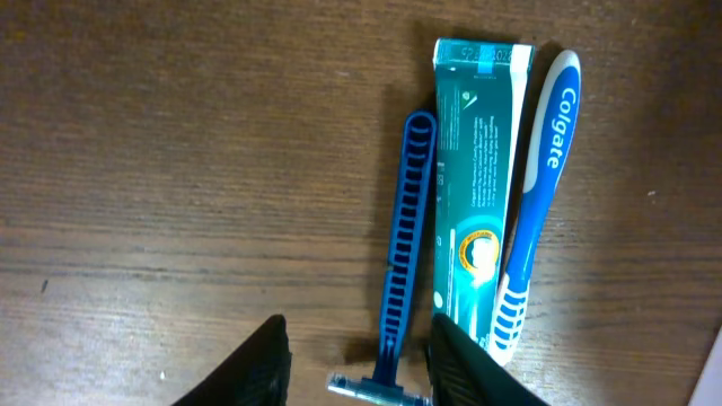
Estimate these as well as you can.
### For a grab at the centre of this view, which way should the robot correct to get the green packet located at (482,69), right or left? Return JSON.
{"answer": "right"}

### Would a sideways shift to the camera's left take the gripper away from or toward the green packet located at (482,69)? Return JSON.
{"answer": "away from"}

